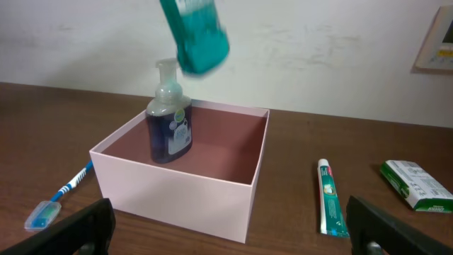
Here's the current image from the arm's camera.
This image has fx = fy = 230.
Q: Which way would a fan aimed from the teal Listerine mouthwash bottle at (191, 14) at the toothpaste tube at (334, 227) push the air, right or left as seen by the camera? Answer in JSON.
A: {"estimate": "right"}
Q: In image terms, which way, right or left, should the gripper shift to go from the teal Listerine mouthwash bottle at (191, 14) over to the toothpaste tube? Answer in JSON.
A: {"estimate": "right"}
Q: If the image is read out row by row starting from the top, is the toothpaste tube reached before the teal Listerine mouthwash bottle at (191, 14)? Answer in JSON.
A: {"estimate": "no"}
